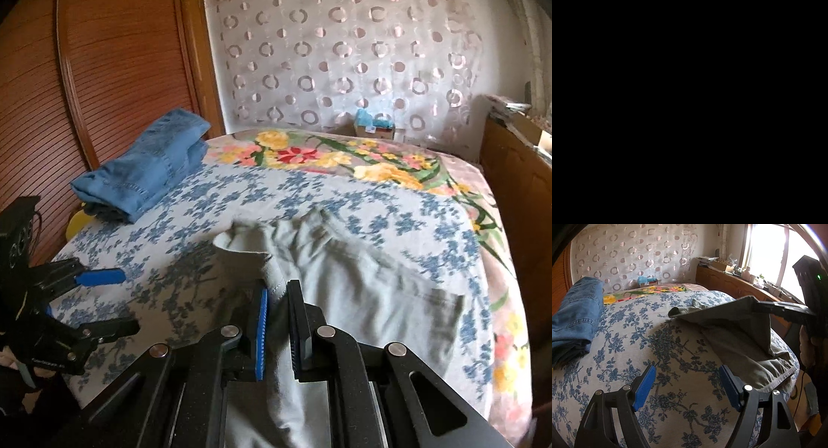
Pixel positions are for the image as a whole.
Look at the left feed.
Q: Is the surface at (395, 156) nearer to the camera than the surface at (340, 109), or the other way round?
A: the surface at (395, 156)
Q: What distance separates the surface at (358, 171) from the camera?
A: about 0.91 metres
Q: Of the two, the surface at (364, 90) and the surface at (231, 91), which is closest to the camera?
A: the surface at (364, 90)
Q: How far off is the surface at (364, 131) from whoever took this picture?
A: about 1.60 metres
